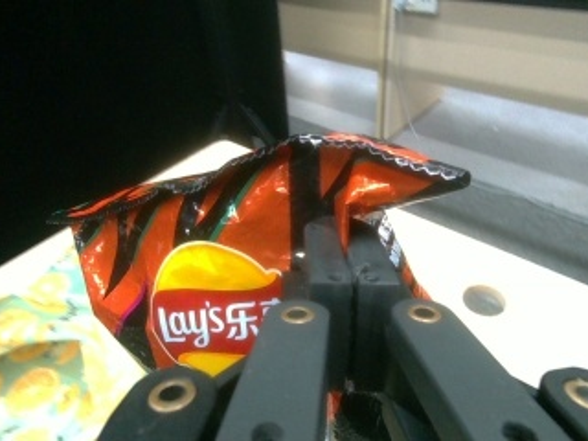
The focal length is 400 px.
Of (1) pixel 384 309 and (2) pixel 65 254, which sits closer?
(1) pixel 384 309

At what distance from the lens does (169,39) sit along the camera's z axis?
126.5 cm

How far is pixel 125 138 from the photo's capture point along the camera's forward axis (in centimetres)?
126.6

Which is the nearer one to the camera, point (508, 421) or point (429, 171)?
point (508, 421)

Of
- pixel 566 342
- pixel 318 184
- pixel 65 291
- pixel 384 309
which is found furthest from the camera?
pixel 65 291

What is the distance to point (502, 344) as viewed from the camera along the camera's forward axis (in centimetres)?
40.9

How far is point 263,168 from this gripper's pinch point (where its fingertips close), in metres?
0.03

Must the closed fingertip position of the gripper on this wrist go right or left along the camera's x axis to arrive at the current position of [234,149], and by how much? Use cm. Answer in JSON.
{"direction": "left", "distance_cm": 12.0}

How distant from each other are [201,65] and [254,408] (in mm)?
1496

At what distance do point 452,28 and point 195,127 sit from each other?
987 mm

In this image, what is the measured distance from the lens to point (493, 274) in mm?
477

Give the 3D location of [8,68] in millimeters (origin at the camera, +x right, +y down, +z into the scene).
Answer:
(-686, -365, 960)

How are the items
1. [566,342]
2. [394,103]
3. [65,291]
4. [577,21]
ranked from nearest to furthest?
[566,342] < [65,291] < [577,21] < [394,103]

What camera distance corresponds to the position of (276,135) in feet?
5.24

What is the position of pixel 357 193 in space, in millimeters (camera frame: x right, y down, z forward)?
(17, -7, 106)

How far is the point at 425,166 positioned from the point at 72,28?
1.22 meters

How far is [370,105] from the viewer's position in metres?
2.10

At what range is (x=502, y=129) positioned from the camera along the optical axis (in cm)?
190.6

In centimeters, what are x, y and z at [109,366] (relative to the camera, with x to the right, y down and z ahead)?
(-16.5, 13.0, 35.7)

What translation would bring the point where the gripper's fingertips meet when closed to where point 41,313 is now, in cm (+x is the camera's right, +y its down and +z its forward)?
(-26.9, 8.9, 29.8)

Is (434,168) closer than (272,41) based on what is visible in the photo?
Yes

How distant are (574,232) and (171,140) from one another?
1490 mm

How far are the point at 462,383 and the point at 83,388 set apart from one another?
0.46 m

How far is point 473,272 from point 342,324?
1.496ft

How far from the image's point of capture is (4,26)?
0.93m

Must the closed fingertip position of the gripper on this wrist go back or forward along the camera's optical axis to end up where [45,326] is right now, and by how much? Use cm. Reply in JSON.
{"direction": "forward", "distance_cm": 28.9}

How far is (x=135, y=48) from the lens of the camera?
1.19m
